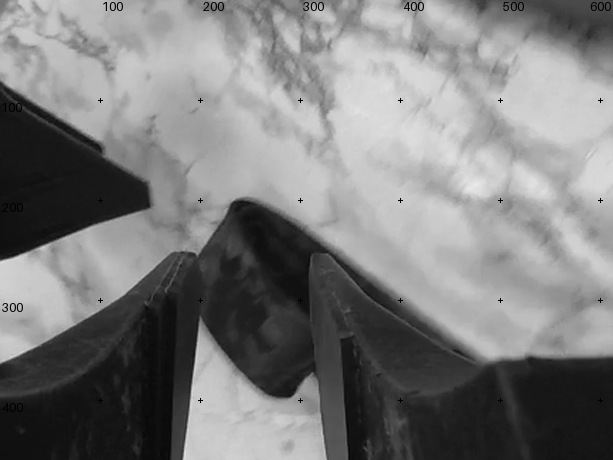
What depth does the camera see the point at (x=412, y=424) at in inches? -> The scene depth at the point at (x=412, y=424) is 1.8 in.
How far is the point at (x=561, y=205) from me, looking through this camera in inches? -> The scene depth at the point at (x=561, y=205) is 9.5 in.
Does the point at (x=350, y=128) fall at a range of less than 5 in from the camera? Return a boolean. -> False
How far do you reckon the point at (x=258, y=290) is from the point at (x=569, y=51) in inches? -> The distance separating the point at (x=258, y=290) and the point at (x=569, y=51) is roughly 6.9 in.
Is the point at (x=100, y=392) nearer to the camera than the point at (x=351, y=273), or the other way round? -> Of the point at (x=351, y=273) and the point at (x=100, y=392), the shallower in depth is the point at (x=100, y=392).
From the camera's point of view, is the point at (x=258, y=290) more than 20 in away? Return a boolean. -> False
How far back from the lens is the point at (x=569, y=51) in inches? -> The distance between the lens and the point at (x=569, y=51) is 9.8 in.
